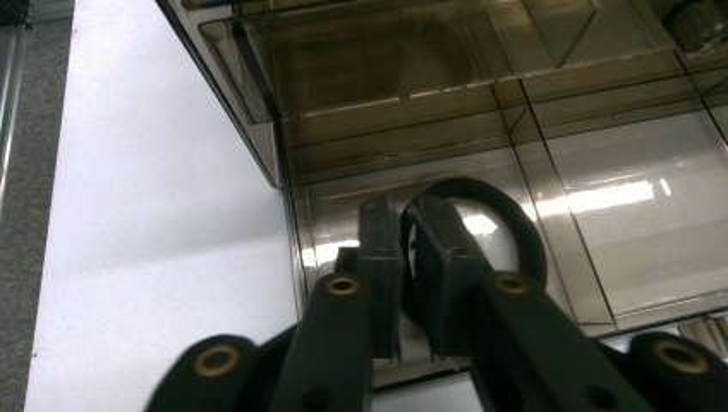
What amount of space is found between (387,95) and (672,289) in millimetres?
105

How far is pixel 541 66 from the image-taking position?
0.092 meters

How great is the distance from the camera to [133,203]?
12.6 centimetres

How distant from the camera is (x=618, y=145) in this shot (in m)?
0.129

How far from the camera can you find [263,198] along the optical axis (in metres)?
0.126

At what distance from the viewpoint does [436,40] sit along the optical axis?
0.078 metres

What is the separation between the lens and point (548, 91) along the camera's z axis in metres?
0.136

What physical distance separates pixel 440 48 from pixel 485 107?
0.196 ft

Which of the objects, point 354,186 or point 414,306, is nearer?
point 414,306

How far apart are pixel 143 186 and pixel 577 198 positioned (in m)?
0.148

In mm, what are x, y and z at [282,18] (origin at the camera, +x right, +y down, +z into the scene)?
(-14, -33, 66)

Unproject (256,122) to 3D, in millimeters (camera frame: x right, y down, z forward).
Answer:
(-26, -20, 89)

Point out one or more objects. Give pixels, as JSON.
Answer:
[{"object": "black ring", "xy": [514, 224]}]

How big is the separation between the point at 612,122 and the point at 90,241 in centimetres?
18.4

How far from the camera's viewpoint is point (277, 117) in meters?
0.090

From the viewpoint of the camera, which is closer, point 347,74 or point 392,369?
point 347,74

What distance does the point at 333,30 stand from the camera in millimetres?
70
